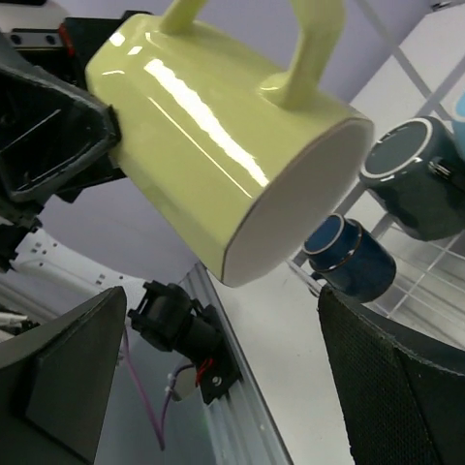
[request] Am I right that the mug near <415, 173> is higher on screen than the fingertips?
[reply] yes
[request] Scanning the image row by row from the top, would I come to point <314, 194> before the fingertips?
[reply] yes
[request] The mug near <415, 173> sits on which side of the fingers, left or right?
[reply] right
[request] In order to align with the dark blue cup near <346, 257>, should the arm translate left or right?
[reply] right
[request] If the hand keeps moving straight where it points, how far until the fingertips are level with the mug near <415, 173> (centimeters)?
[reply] 16.3 cm
